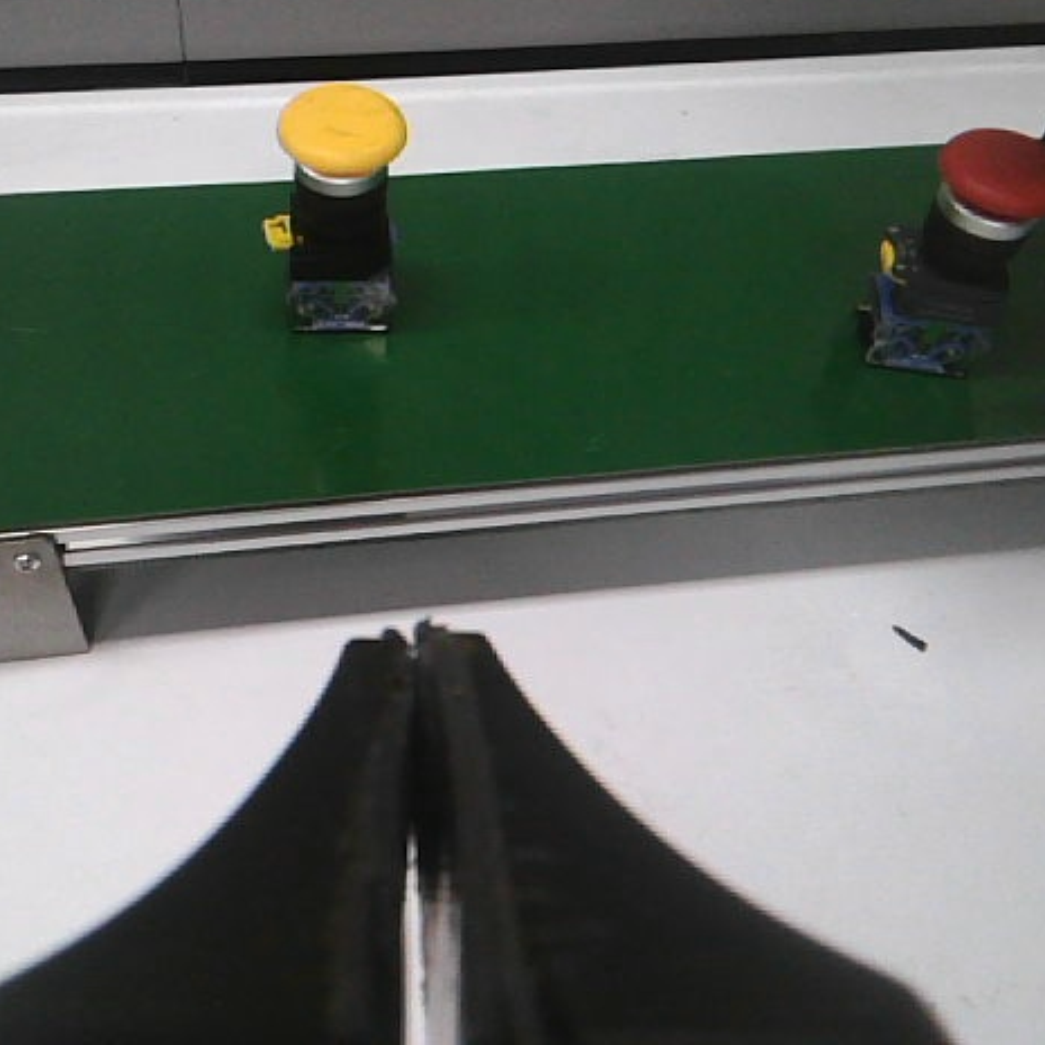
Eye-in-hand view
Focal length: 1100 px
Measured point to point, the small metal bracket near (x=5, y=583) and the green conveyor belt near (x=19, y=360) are 74 mm apart.
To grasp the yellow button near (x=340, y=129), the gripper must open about 37 mm.
